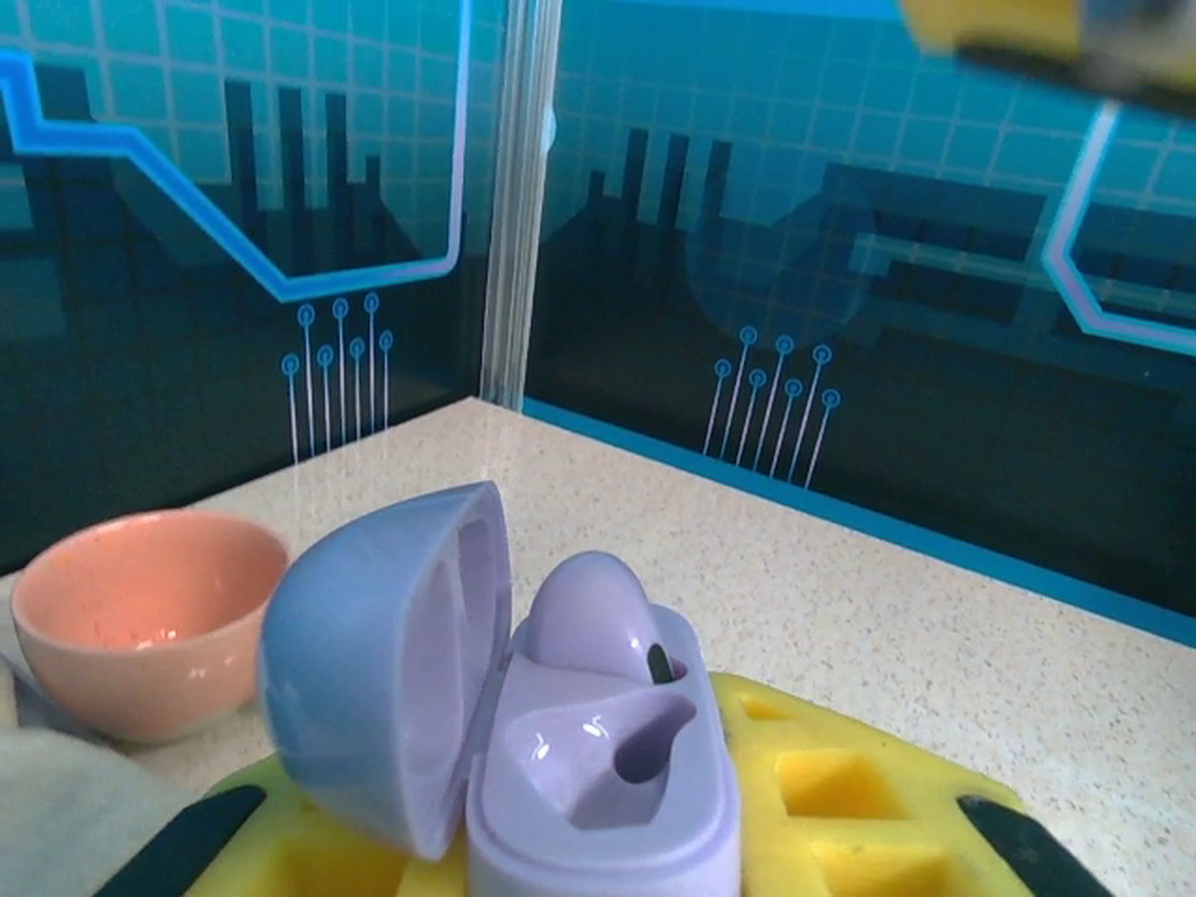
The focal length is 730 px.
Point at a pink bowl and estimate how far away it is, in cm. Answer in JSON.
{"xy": [139, 612], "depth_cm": 38.3}
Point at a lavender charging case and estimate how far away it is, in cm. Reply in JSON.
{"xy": [413, 718], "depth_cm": 5.1}
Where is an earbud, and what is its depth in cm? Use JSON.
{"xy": [591, 625], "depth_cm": 7.4}
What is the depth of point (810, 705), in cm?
7.8
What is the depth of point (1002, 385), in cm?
61.6
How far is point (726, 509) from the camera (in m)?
0.650
